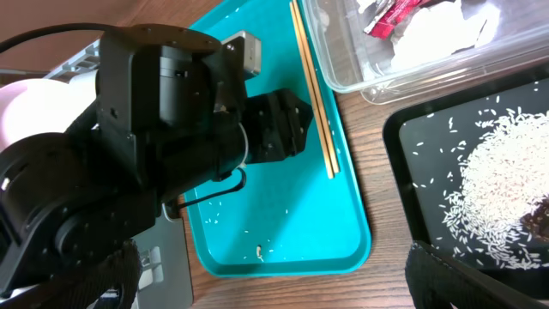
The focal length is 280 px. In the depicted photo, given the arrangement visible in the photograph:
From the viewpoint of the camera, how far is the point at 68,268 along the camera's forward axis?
0.16m

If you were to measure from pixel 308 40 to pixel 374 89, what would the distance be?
0.11 m

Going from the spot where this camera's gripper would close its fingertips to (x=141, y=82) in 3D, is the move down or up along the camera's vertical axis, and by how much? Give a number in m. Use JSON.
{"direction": "up", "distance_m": 0.074}

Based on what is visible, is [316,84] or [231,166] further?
[316,84]

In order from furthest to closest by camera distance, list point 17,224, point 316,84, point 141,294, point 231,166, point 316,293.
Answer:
point 141,294, point 316,293, point 316,84, point 231,166, point 17,224

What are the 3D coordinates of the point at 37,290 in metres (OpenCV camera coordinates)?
(-0.052, 0.030, 0.061)

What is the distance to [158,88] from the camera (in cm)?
16.4

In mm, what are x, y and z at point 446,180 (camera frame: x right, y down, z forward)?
(183, 29, 290)

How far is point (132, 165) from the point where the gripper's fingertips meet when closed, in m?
0.12

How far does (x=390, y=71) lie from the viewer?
0.31 m

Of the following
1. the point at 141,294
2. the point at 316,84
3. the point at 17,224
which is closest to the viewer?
the point at 17,224

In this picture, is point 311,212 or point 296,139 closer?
point 296,139

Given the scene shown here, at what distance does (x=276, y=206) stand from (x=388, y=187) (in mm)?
156

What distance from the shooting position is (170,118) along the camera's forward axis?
177 mm

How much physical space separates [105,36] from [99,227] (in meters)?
0.11

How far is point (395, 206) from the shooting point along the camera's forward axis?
1.051ft

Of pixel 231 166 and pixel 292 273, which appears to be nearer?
pixel 231 166

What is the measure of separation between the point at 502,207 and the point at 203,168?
282 mm

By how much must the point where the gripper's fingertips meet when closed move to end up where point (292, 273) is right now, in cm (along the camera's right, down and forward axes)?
(2.9, 13.2, 29.0)

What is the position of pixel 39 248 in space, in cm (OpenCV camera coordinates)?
(-12.0, 4.9, 14.2)

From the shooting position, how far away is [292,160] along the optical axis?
1.271 feet

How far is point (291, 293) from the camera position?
1.323ft

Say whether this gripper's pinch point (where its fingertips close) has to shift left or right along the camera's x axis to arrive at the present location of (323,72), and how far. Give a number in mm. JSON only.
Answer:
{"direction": "right", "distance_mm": 47}

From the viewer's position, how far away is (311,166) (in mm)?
372

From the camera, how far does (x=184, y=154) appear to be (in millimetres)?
205

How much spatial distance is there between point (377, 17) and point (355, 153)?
15.1 cm

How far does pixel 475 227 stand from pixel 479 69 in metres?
0.16
